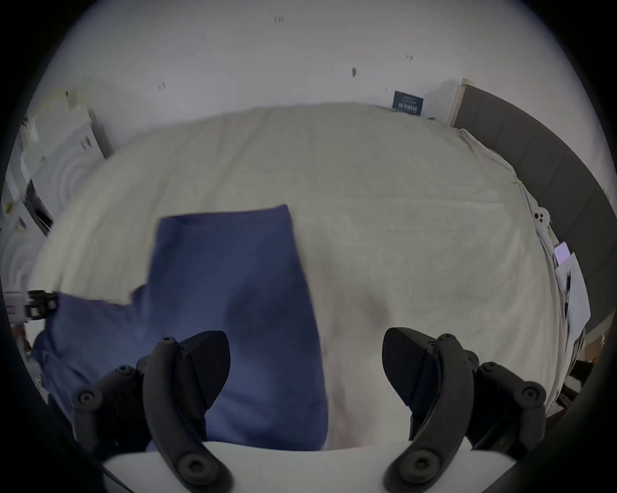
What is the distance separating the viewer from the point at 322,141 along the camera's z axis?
35.2 centimetres

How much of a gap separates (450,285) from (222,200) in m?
0.315

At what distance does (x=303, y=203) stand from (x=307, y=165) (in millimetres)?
99

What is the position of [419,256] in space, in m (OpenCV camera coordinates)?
(0.129, 0.012, 0.188)

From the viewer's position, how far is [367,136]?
0.383 m

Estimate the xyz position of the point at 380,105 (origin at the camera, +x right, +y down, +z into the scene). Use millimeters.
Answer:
(362, -720, 698)

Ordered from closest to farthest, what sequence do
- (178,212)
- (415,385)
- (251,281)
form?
1. (415,385)
2. (251,281)
3. (178,212)

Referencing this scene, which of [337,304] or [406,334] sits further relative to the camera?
[337,304]

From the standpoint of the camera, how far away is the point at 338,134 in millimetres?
382

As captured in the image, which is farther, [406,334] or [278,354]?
[278,354]

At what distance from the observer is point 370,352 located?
0.134m

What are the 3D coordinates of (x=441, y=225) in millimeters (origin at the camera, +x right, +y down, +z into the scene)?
(190, -31, 217)

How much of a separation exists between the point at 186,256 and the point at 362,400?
225 mm

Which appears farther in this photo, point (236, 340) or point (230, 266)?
point (230, 266)

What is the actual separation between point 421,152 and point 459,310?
381mm

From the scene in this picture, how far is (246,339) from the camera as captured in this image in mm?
136

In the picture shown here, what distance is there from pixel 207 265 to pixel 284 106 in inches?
30.22

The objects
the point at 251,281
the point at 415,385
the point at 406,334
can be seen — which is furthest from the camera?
the point at 251,281

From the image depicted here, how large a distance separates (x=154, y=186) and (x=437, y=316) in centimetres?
49.9

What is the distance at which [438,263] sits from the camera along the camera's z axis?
183mm

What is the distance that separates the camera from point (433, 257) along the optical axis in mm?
187

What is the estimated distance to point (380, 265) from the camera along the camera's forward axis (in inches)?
7.19

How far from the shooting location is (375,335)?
14.3 centimetres
